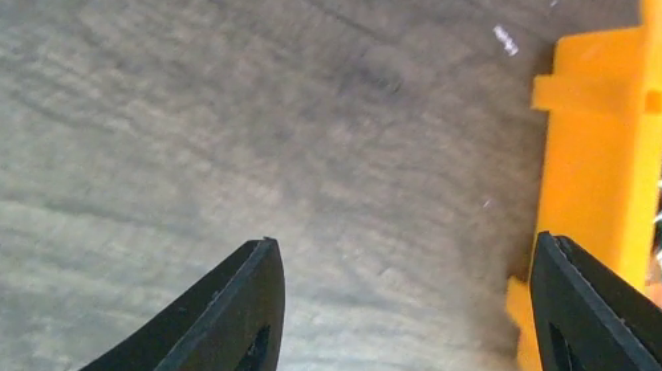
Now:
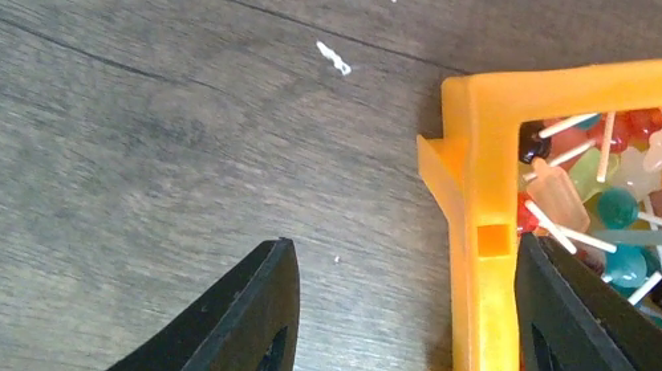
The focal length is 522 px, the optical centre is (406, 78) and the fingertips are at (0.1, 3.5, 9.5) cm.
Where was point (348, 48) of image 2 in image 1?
[516, 34]
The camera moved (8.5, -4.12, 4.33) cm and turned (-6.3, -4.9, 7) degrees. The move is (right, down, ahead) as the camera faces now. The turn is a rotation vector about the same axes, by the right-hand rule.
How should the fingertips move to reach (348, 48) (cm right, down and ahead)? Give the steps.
Match in image 1: (516, 34)
Lens distortion: small
With the camera's turn undone = (516, 34) rotated by (6.3, 4.9, -7) degrees = (556, -43)
Disparity in x = 556 - 348 = 208 px
Pixels from centre = 556 - 406 = 150 px
Depth = (focal length * move right - pixels from centre * move ahead) / disparity = (522 * 8.5 - 150 * 4.33) / 208 = (4437 - 649.5) / 208 = 3787.5 / 208 = 18.2 cm
Right of the camera = (x - centre x) * depth / focal length = (348 - 406) * 18.2 / 522 = -2.0 cm
Down from the camera = (y - centre y) * depth / focal length = (48 - 78) * 18.2 / 522 = -1.0 cm
From the fingertips = (right, down, depth) - fingertips = (-2.0, -1.0, 18.2) - (0.1, 3.5, 9.5) = (-2.1, -4.5, 8.7) cm
Between the fingers? no
